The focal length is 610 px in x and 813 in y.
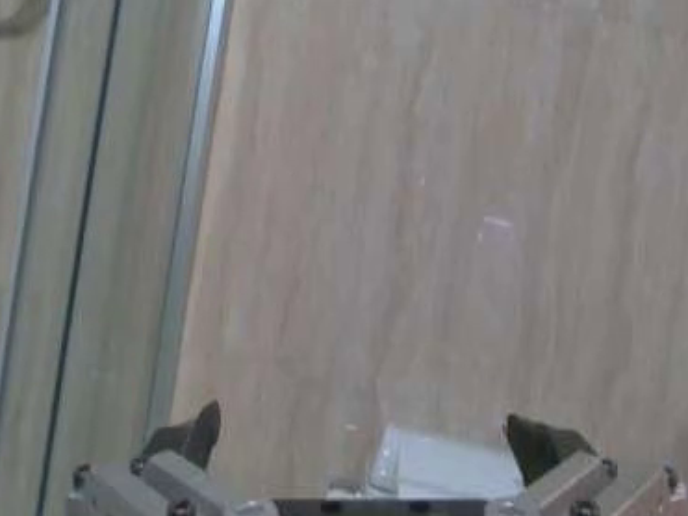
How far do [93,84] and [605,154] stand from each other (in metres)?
0.832

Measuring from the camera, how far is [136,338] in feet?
3.137

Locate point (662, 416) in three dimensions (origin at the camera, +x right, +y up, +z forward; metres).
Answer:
(0.554, -0.207, 1.048)

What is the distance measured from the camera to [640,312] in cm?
104.9

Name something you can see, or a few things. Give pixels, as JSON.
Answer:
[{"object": "glass shower door", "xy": [97, 255]}]

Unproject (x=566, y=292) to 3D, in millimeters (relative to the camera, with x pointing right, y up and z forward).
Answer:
(386, -45, 1050)

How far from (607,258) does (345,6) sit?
1.860ft

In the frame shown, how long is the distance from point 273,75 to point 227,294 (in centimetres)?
30.0

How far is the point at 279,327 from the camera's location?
103.5 cm

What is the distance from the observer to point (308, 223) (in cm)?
104.3

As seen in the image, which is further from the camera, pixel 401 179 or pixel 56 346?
pixel 401 179

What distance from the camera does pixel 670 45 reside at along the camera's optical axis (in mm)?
1044

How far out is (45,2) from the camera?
40.54 inches

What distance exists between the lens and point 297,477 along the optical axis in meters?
1.028

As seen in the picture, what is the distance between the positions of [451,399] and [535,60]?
0.469 m

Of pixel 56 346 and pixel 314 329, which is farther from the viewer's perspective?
pixel 314 329

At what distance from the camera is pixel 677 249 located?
104.4 centimetres
